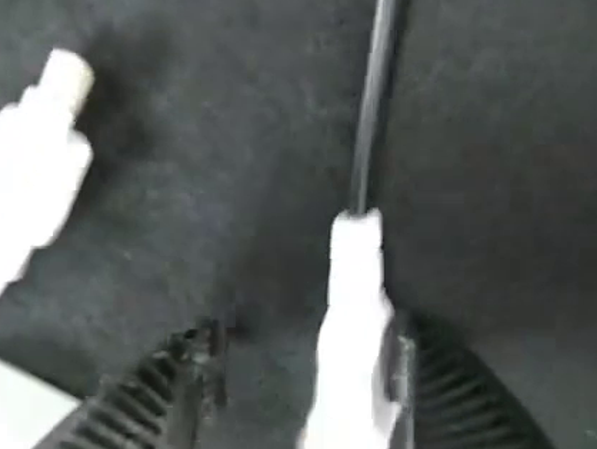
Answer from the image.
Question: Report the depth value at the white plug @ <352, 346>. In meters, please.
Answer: 0.12 meters, roughly.

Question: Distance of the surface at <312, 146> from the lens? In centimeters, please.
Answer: Somewhere near 10 centimeters.

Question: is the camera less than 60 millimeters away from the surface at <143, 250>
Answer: No

